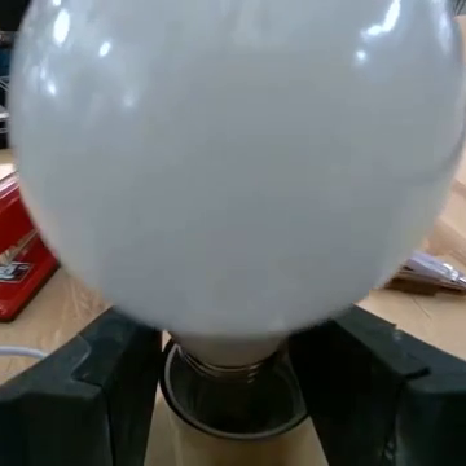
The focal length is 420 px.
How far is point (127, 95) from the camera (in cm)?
4.8
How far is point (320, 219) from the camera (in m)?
0.051
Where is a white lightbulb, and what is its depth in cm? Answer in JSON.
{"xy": [234, 196], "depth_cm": 4.9}
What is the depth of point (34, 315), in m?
0.248
